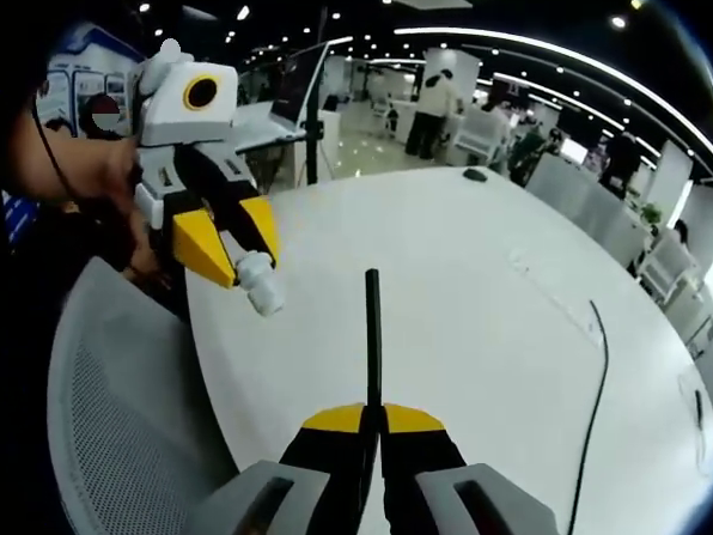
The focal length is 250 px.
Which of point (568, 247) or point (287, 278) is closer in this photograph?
point (287, 278)

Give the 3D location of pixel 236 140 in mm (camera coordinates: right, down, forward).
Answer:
(-298, -318, 520)

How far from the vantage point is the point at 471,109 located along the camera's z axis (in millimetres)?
2313

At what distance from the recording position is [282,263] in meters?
0.409

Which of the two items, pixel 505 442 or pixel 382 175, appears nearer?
pixel 505 442

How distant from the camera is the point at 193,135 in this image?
14.2 cm

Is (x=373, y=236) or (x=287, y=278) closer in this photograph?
(x=287, y=278)

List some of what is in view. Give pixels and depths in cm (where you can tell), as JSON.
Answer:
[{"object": "gland", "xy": [260, 283], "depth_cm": 11.5}, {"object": "cable", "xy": [373, 332]}]

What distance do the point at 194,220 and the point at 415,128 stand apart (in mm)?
3890

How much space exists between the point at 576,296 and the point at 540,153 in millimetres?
2159

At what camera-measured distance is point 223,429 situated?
20.6 cm

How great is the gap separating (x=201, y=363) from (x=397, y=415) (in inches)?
11.12

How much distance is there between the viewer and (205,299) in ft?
1.108

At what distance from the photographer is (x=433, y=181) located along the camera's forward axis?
0.760 m

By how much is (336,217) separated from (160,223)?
429 millimetres

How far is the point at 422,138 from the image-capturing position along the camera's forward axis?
10.747 ft

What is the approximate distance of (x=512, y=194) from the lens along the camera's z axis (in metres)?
0.803

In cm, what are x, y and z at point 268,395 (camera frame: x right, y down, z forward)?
(-10.0, 14.2, 24.6)
